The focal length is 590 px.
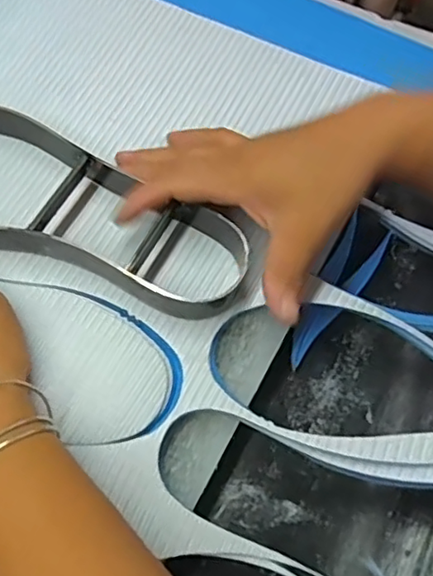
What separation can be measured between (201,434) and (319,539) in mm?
98

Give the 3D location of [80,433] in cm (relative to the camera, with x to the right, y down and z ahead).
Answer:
(-7.9, 8.5, 33.0)

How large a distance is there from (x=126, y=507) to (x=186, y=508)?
0.108ft

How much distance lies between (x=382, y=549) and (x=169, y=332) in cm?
17.8

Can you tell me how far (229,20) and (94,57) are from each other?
0.350ft

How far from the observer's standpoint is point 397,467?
12.50 inches

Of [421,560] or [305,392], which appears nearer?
[421,560]

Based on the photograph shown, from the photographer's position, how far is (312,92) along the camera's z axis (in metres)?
0.455

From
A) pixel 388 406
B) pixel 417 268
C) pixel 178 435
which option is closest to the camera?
pixel 178 435

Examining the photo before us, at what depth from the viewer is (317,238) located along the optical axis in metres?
0.344

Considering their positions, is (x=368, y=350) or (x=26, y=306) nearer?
(x=26, y=306)

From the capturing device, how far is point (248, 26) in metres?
0.452

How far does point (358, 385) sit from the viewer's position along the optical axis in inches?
16.12

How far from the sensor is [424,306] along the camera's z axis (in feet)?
1.420

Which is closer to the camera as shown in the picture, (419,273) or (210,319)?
(210,319)

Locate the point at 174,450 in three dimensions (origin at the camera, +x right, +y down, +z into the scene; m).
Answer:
(-0.026, 0.097, 0.347)

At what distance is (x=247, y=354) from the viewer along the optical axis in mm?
373

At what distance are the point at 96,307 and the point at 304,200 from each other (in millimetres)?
140

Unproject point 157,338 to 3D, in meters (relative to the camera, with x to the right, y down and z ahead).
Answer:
(-0.038, 0.032, 0.360)

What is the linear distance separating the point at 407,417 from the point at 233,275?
0.145 meters

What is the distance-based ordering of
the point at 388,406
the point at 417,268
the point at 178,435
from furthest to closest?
the point at 417,268
the point at 388,406
the point at 178,435

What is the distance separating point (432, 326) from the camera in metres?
0.370

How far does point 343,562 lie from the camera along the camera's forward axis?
0.361 m
